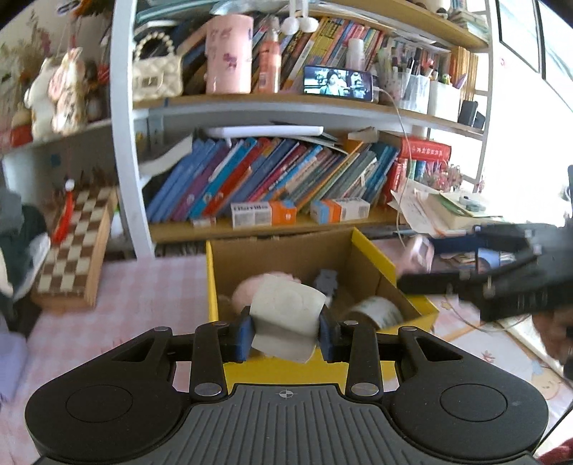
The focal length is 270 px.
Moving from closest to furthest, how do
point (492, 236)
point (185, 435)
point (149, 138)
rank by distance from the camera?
point (185, 435) < point (492, 236) < point (149, 138)

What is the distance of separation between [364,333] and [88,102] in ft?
2.139

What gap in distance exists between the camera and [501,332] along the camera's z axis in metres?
0.354

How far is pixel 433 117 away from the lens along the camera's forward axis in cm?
53.2

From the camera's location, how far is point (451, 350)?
0.237 ft

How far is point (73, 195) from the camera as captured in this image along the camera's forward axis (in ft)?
1.519

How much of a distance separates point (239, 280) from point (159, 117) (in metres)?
0.551

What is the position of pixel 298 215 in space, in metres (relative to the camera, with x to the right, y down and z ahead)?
(0.027, -0.076, 0.651)

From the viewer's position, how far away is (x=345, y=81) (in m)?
0.476

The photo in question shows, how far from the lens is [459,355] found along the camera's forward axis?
2.67 inches

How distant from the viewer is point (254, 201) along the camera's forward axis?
2.035 ft

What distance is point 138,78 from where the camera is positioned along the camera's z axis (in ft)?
1.206

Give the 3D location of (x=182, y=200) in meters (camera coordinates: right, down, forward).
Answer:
(-0.241, -0.106, 0.578)

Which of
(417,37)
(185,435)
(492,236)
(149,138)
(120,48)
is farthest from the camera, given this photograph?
(149,138)

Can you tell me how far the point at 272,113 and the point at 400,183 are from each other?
1.340 feet

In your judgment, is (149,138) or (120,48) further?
(149,138)

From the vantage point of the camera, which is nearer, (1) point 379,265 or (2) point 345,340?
(2) point 345,340

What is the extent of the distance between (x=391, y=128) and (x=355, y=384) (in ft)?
2.977

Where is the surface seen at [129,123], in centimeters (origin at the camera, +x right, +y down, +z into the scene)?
(-29.0, -22.6, 39.0)

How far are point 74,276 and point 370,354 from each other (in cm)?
49.2

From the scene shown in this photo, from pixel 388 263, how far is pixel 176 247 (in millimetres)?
471

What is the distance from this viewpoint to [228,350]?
93 millimetres

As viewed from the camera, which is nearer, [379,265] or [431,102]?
[379,265]
